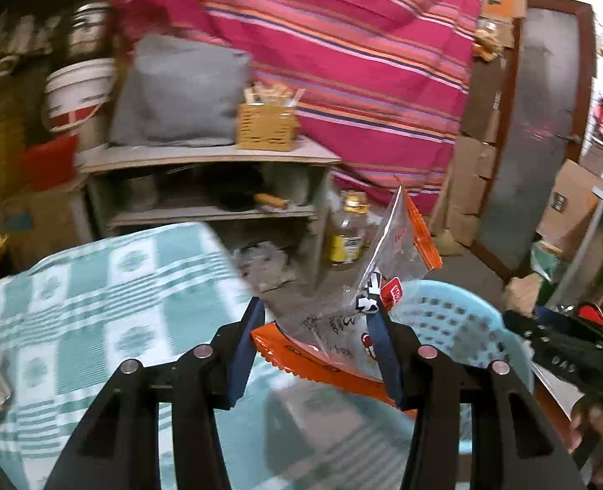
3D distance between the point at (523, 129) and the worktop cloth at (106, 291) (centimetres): 183.1
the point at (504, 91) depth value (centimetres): 97.9
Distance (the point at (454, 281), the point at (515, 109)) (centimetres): 110.9
